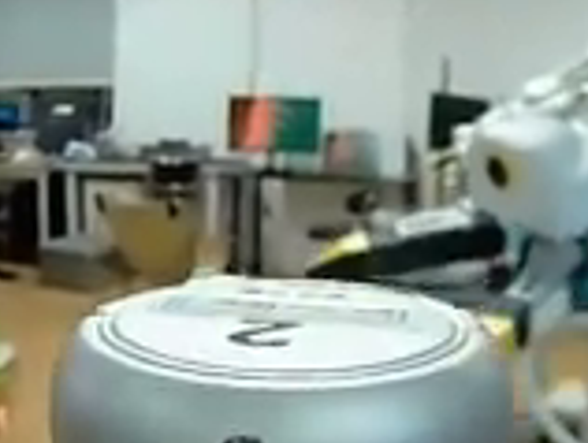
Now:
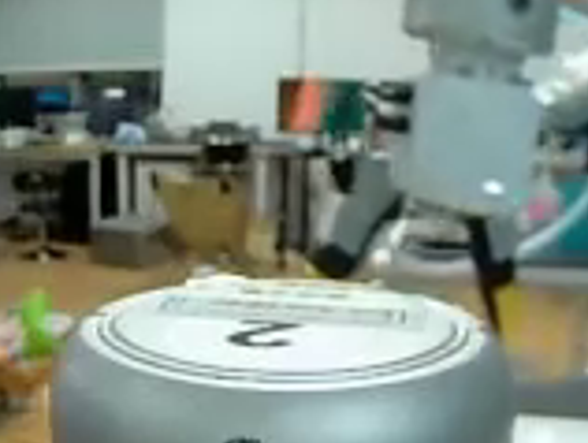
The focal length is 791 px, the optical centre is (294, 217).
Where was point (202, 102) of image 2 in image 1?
[153, 120]
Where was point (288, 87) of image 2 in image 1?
[239, 105]
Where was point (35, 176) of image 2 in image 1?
out of view
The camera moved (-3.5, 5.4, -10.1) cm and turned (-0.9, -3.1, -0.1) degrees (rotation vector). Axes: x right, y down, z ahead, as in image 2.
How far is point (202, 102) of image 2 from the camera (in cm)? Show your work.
Match in image 1: (153, 120)
Lens distortion: small
Without the rotation = (153, 120) rotated by (0.9, 3.1, 0.1) degrees = (197, 108)
Parallax in y = 108 - 102 = 6 px, too small to triangulate
Depth ≈ 548.5 cm
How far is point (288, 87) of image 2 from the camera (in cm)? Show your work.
Match in image 1: (239, 105)
Lens distortion: small
Without the rotation = (239, 105) rotated by (0.9, 3.1, 0.1) degrees = (282, 93)
Parallax in x = 282 - 288 = -6 px, too small to triangulate
Depth ≈ 497.1 cm
